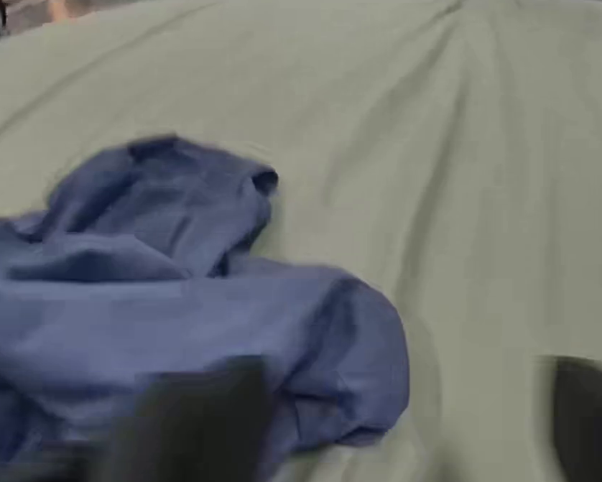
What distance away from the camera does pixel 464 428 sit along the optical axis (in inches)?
6.15

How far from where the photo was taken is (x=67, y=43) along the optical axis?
677 mm

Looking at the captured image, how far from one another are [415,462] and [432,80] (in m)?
0.338

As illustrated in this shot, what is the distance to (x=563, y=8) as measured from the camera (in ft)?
1.713

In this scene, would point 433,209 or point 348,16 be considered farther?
point 348,16

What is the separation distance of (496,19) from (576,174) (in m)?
0.377

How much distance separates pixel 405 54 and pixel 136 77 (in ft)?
1.096

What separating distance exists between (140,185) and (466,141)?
0.242 meters

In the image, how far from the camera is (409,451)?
155 mm

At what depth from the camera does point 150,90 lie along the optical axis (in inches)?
17.01

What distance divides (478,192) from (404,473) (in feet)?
0.590

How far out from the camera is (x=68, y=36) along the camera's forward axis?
28.03 inches

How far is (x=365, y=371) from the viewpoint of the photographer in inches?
6.57

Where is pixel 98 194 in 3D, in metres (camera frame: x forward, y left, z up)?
(0.267, 0.143, 0.028)

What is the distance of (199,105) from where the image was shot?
1.269ft

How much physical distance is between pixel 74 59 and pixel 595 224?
744 mm

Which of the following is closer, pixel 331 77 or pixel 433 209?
pixel 433 209

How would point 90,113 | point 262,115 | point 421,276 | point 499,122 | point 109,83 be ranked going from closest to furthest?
point 421,276, point 499,122, point 262,115, point 90,113, point 109,83

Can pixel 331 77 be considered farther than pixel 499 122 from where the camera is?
Yes

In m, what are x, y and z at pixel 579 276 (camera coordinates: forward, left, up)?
(0.191, -0.153, -0.024)

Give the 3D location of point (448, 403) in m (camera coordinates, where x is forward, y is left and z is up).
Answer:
(0.165, -0.061, -0.074)

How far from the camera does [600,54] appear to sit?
1.242 feet

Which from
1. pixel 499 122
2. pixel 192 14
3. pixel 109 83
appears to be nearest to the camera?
pixel 499 122
